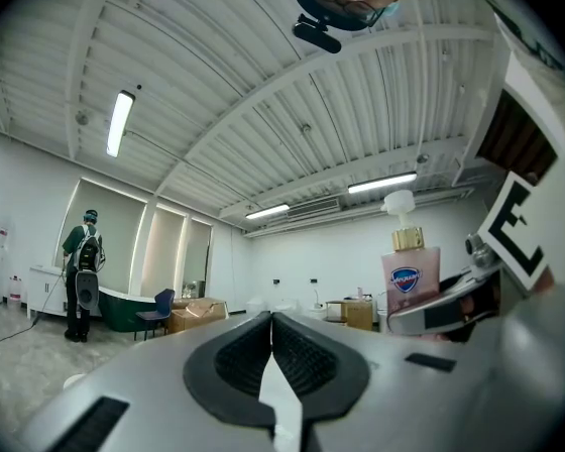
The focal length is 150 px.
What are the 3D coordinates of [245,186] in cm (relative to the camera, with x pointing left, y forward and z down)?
(78.4, 319.1, -86.9)

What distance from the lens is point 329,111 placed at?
166.1 centimetres

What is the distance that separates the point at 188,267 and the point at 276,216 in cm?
290.1

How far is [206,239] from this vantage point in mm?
4138

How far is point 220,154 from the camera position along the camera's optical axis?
231.1cm

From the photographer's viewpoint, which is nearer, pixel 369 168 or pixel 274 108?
pixel 274 108

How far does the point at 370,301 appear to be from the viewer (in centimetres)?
255.5

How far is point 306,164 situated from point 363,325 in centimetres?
305.3

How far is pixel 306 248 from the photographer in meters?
4.290

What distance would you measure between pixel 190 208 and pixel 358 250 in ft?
14.906

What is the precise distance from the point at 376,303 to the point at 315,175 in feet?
10.120

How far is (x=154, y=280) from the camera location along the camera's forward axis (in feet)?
8.805

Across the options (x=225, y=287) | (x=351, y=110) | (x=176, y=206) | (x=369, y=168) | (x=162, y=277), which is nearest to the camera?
(x=351, y=110)

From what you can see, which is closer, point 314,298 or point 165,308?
point 165,308

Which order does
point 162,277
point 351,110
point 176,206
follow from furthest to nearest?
point 176,206 → point 162,277 → point 351,110

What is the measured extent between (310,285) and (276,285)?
3.522ft

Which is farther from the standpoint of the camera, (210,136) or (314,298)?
(314,298)

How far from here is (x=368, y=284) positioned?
3207 mm

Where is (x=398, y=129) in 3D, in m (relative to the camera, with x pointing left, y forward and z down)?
(-1.693, 1.770, -1.423)

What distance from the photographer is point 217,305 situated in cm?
228.9

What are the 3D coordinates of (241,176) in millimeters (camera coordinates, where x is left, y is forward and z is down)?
(787, 2862, -988)

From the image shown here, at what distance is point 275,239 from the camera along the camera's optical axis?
491.9 centimetres

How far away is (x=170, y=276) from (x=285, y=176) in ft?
11.587
